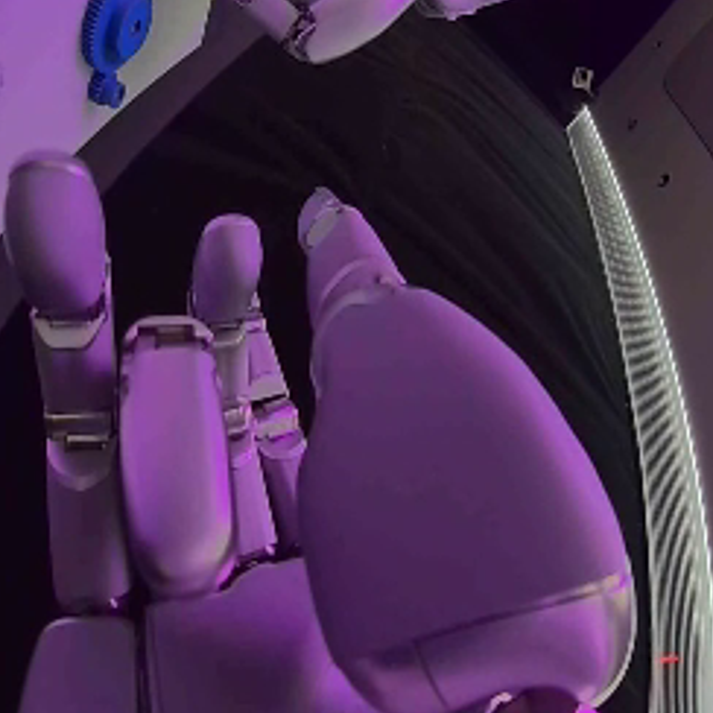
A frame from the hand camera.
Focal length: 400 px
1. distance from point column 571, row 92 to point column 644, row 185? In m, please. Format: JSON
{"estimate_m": 0.91}
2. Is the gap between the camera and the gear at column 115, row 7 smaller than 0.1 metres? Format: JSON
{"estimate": false}
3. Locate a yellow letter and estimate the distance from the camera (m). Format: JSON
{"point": null, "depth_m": null}
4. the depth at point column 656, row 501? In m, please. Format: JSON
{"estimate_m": 1.24}
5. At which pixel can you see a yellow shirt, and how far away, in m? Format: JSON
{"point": null, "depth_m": null}
